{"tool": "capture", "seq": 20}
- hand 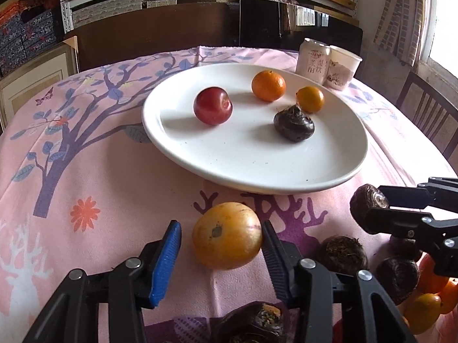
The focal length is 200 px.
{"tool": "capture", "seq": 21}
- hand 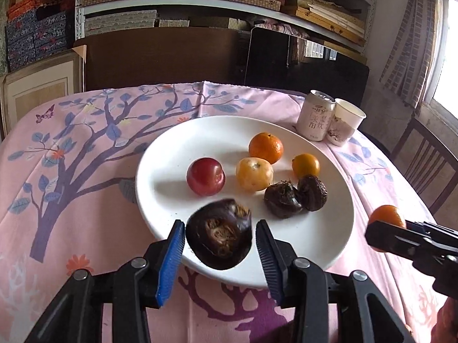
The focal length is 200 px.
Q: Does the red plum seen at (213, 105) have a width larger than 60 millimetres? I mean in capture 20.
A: no
